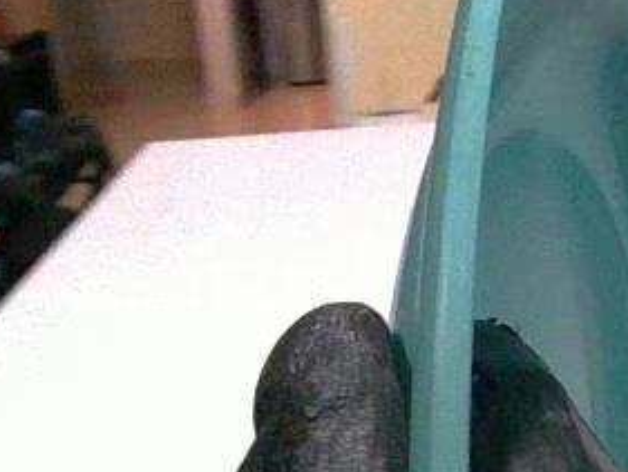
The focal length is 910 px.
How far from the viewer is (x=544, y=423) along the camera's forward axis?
0.227 ft

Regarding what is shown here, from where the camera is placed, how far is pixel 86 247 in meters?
0.709

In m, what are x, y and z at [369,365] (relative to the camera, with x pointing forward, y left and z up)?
(0.075, -0.005, -0.011)

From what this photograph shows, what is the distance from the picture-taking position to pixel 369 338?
7.9cm

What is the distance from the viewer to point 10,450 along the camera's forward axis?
443mm

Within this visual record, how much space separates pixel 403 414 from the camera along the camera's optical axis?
0.238ft

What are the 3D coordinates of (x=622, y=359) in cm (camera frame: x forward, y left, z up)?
(18.7, -6.4, -2.6)

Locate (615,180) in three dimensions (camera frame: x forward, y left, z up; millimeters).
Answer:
(179, -60, 11)

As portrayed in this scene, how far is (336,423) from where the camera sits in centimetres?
6.9

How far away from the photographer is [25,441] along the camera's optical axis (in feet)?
1.476

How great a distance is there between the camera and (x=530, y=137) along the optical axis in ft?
0.508

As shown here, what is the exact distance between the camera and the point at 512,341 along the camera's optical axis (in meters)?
0.081
